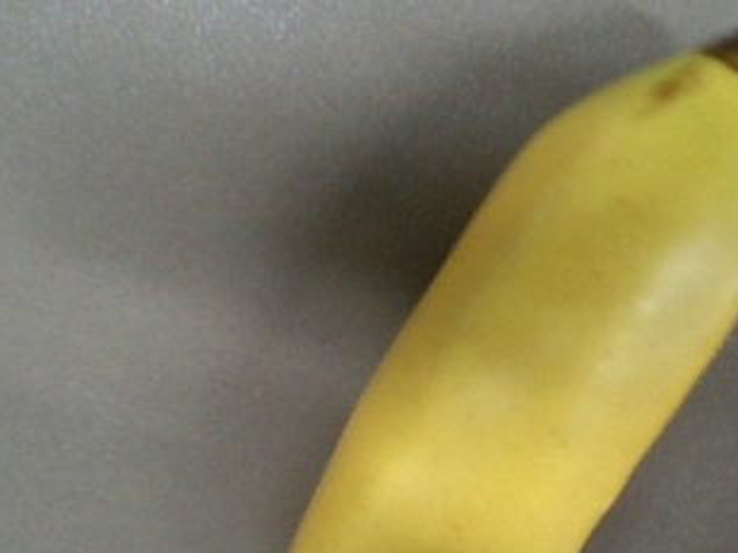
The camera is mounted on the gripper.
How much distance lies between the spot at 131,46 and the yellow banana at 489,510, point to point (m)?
0.086

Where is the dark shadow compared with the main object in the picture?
The dark shadow is on the grey surface, to the left of the banana.

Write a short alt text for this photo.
Close-up of a yellow banana on a plain grey surface.

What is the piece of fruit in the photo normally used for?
Eating

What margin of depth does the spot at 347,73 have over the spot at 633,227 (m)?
0.033

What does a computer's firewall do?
Blocks unwanted network traffic

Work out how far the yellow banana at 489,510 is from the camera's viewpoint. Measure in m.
0.116

